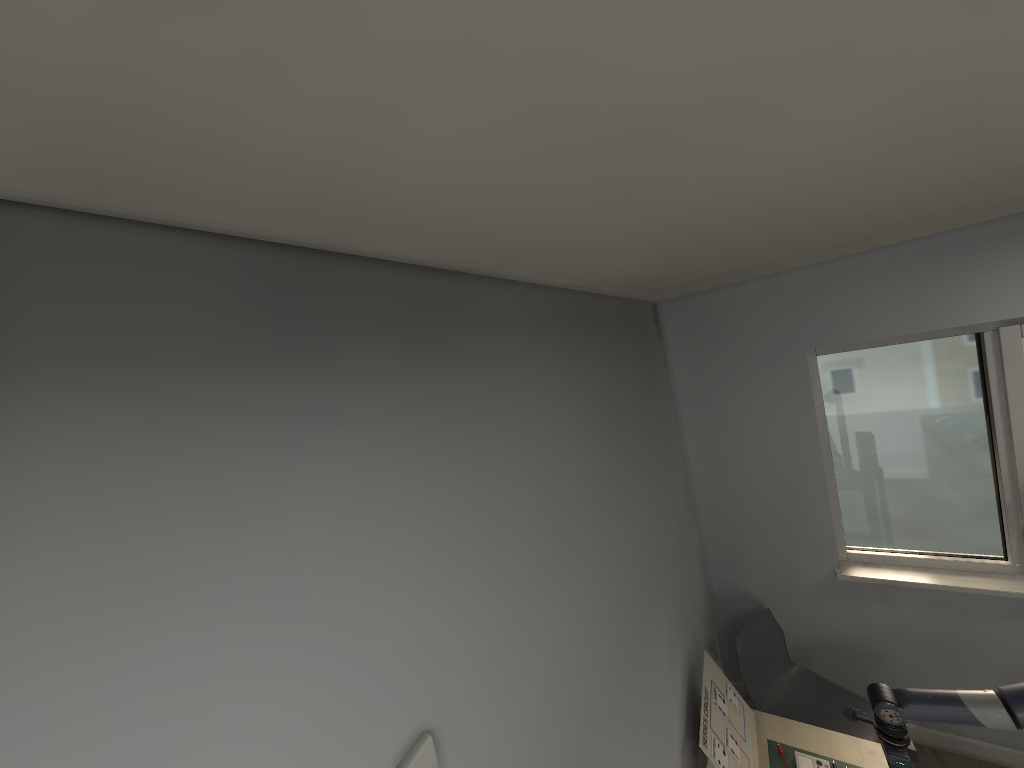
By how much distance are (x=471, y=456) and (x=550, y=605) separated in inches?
14.19

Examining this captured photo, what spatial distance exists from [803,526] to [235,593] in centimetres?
264.1

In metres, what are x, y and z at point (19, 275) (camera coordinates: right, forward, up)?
(-0.300, 0.224, 0.066)

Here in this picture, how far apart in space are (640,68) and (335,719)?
573 mm

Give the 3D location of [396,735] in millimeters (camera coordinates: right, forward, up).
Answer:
(-123, 389, -373)

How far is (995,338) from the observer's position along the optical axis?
1.650m

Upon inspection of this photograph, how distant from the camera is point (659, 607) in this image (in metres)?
1.328

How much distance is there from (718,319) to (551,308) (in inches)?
64.31

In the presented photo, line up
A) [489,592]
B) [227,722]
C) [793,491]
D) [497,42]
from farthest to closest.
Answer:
1. [793,491]
2. [489,592]
3. [227,722]
4. [497,42]

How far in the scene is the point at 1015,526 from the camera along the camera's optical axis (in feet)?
5.619

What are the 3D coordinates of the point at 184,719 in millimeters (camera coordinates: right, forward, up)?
(-229, 256, -234)

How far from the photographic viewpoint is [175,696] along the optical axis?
0.834 feet

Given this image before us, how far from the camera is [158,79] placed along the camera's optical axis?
16.8 cm

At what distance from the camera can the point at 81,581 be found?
22.7 cm

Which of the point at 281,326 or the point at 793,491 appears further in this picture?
the point at 793,491

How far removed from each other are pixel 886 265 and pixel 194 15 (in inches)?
98.28

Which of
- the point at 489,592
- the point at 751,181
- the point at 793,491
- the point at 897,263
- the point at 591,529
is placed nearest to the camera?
the point at 751,181

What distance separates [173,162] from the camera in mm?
222

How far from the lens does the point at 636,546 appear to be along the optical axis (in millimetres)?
1200

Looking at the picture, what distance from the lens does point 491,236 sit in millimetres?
469

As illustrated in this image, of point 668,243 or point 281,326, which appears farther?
point 668,243

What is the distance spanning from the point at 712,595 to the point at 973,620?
1.133 metres

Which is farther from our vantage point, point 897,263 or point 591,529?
point 897,263
